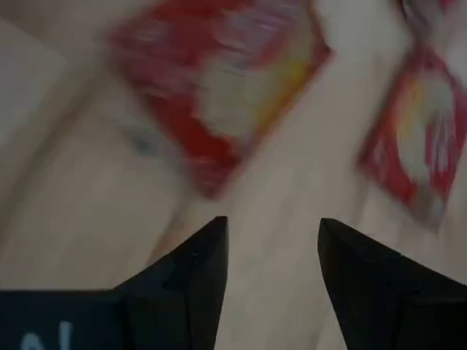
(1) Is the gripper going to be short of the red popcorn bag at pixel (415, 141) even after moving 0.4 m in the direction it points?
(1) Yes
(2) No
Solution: 2
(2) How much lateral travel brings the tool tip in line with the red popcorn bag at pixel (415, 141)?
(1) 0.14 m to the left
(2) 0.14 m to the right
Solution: 2
